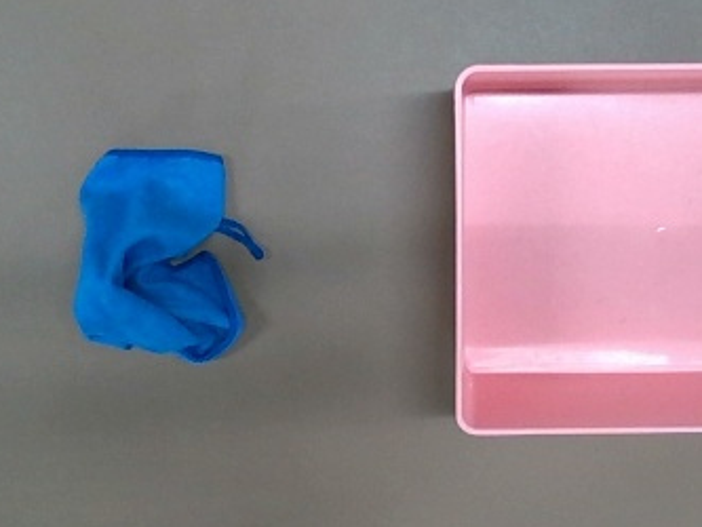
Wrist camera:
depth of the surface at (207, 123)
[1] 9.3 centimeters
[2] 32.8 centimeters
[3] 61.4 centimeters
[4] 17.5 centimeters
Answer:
[3] 61.4 centimeters
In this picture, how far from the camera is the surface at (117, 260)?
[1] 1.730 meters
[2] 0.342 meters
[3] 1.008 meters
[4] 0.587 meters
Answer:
[4] 0.587 meters
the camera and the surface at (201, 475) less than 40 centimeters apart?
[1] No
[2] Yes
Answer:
[1] No
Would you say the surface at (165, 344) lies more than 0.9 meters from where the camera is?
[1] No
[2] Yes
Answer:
[1] No
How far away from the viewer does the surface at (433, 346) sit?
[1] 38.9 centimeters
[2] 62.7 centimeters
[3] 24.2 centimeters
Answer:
[2] 62.7 centimeters
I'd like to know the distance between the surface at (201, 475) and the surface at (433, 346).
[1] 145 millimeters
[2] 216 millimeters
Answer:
[2] 216 millimeters
